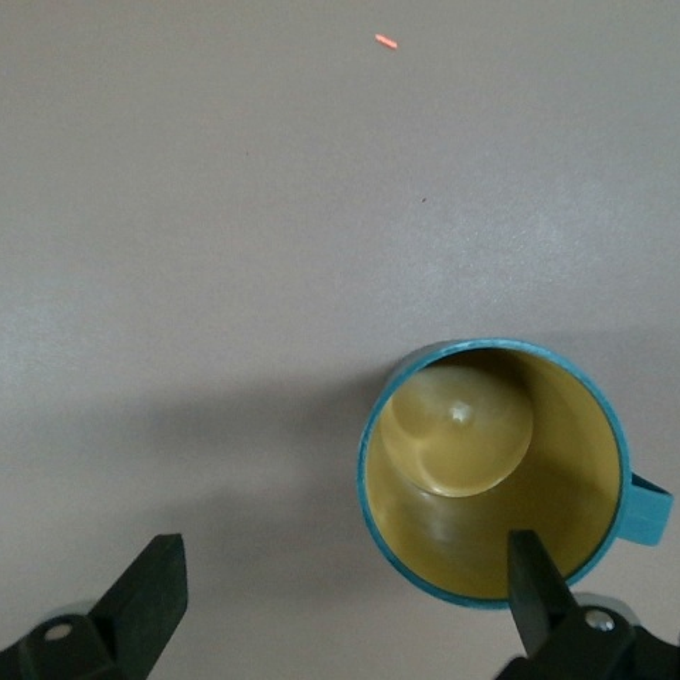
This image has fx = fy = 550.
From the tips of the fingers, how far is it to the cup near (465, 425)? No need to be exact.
4 in

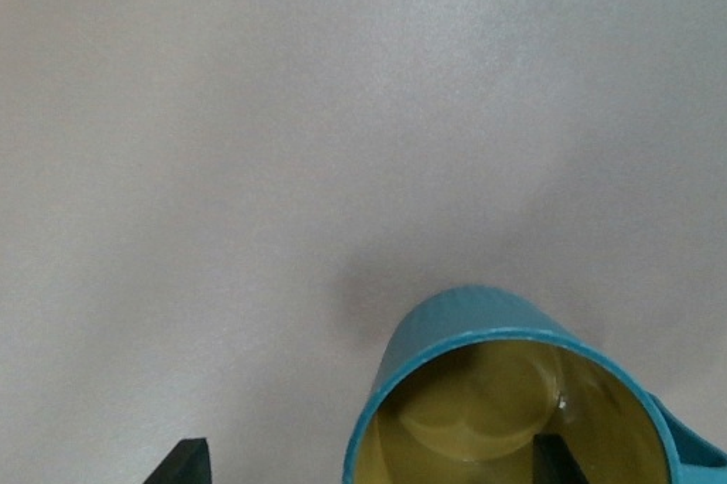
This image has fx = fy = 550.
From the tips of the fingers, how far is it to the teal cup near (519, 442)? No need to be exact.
3 in

